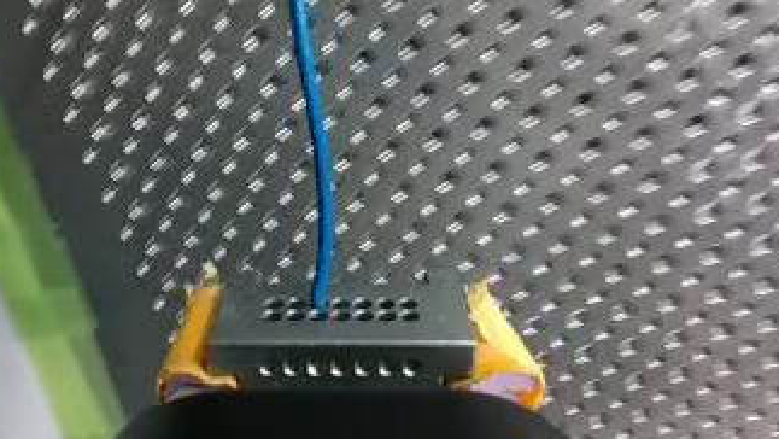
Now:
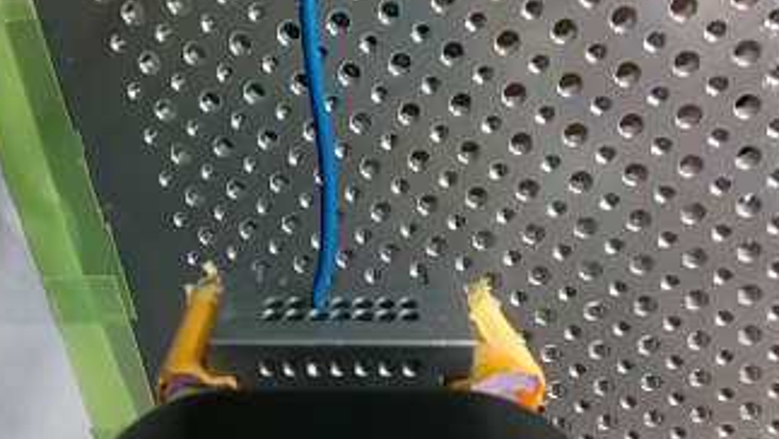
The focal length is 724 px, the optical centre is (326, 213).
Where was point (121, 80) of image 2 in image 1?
[60, 104]
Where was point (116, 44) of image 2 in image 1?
[50, 72]
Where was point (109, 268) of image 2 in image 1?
[69, 282]
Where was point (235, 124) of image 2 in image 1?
[171, 137]
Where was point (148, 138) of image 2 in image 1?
[91, 157]
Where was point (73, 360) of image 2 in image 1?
[40, 374]
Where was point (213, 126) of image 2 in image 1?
[151, 141]
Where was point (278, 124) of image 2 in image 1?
[212, 134]
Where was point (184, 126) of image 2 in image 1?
[124, 143]
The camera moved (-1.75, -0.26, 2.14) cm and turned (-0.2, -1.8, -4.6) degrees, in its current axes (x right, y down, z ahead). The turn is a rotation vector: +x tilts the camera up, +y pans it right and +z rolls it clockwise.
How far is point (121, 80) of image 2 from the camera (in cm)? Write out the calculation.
Match in image 1: (60, 104)
Lens distortion: small
With the camera's turn undone = (60, 104) rotated by (0.2, 1.8, 4.6) degrees = (95, 83)
Parallax in x = 95 − 121 = -26 px
Pixels from centre = 95 − 326 = -231 px
Depth = (focal length × move right − pixels from centre × move ahead) / parallax = (724 × (-1.75) − (-231) × 2.14) / (-26) = (-1267 − (-494.34)) / (-26) = -772.66 / (-26) = 29.7 cm
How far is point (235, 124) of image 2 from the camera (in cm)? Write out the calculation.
Match in image 1: (171, 137)
Lens distortion: small
With the camera's turn undone = (171, 137) rotated by (0.2, 1.8, 4.6) degrees = (201, 124)
Parallax in x = 201 − 235 = -34 px
Pixels from centre = 201 − 326 = -125 px
Depth = (focal length × move right − pixels from centre × move ahead) / parallax = (724 × (-1.75) − (-125) × 2.14) / (-34) = (-1267 − (-267.5)) / (-34) = -999.5 / (-34) = 29.4 cm
